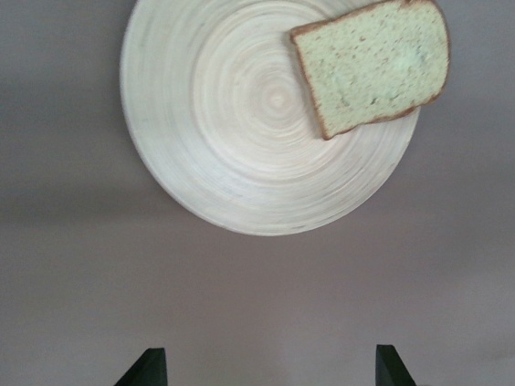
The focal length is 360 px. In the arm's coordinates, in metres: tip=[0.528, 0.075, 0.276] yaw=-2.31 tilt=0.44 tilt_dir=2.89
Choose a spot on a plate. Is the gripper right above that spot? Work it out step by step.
Plate: at (228, 116)
Where the gripper would land: (233, 169)
Offset right in the picture ≈ 0.000 m
Offset up in the picture ≈ 0.058 m
Picture right, in the arm's axes = (cos(yaw), sin(yaw)) = (cos(-2.31), sin(-2.31)) = (-0.674, -0.739)
Picture up, in the arm's axes = (-sin(yaw), cos(yaw)) = (0.739, -0.674)
Move = offset right × picture right + offset up × picture up = 0.000 × (-0.674, -0.739) + 0.058 × (0.739, -0.674) = (0.043, -0.039) m
Target = tip + move = (0.528, 0.075) + (0.043, -0.039) = (0.571, 0.036) m
Distance to move = √(0.043² + (-0.039)²) = 0.058 m
Lined up (within 0.02 m)? 0.058 ≥ 0.02, so no
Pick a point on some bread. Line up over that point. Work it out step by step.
Bread: at (374, 65)
Where the gripper would land: (233, 169)
Offset right in the picture ≈ 0.147 m
Offset up in the picture ≈ 0.107 m
Picture right, in the arm's axes = (cos(yaw), sin(yaw)) = (cos(-2.31), sin(-2.31)) = (-0.674, -0.739)
Picture up, in the arm's axes = (-sin(yaw), cos(yaw)) = (0.739, -0.674)
Move = offset right × picture right + offset up × picture up = 0.147 × (-0.674, -0.739) + 0.107 × (0.739, -0.674) = (-0.020, -0.181) m
Target = tip + move = (0.528, 0.075) + (-0.020, -0.181) = (0.508, -0.106) m
Distance to move = √((-0.020)² + (-0.181)²) = 0.182 m
Already lined up (within 0.02 m)? 0.182 ≥ 0.02, so no
